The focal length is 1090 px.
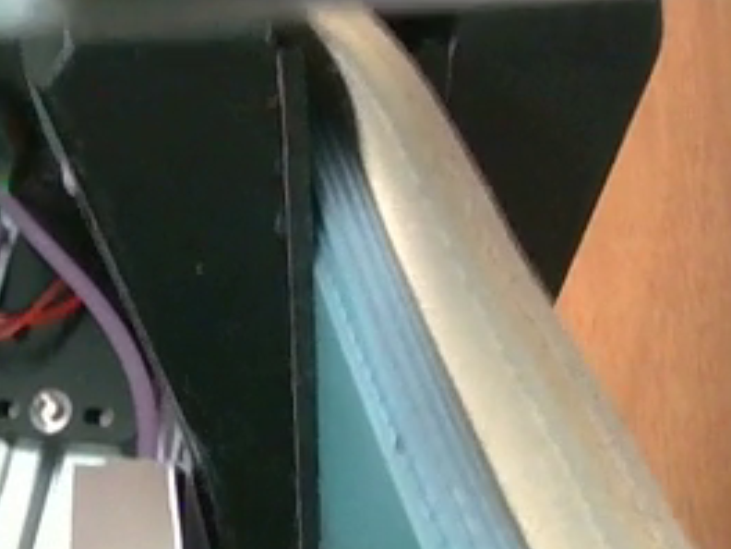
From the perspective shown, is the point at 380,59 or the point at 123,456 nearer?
the point at 380,59

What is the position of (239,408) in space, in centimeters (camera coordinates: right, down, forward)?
(-1.2, 1.2, 9.9)

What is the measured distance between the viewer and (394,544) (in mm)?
85

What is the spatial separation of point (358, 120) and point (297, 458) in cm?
3.3

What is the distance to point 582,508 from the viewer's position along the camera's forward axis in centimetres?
7.0

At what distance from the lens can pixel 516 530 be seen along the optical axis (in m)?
0.074

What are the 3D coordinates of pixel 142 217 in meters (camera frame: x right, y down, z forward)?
(-0.019, -0.005, 0.089)

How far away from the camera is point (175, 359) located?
95 millimetres

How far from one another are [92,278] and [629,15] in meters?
0.317

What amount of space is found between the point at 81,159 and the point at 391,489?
0.036 m

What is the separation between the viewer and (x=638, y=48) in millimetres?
100

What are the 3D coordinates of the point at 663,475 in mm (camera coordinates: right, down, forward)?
(92, 63, 361)

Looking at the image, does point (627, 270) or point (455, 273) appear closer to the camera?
point (455, 273)

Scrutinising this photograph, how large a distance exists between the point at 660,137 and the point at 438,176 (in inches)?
14.48

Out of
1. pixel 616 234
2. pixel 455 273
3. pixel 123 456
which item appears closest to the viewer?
pixel 455 273

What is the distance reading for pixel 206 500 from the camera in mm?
111

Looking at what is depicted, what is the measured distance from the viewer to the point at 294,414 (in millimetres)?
100

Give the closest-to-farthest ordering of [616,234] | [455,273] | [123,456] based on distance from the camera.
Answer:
[455,273]
[123,456]
[616,234]

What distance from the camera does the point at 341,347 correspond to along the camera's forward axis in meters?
0.090

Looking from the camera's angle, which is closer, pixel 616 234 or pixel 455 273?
pixel 455 273

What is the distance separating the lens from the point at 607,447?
0.071 m

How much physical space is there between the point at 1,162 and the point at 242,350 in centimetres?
26.0
